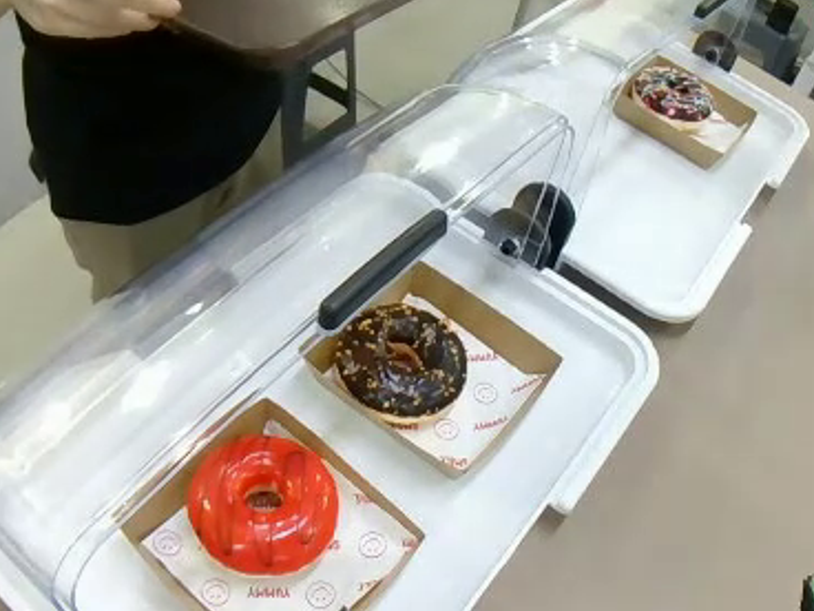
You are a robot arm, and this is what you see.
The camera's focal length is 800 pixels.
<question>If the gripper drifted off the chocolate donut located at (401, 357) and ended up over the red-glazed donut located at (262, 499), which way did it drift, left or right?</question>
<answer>left</answer>
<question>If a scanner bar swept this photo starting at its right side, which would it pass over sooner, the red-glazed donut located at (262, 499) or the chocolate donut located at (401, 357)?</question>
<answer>the chocolate donut</answer>
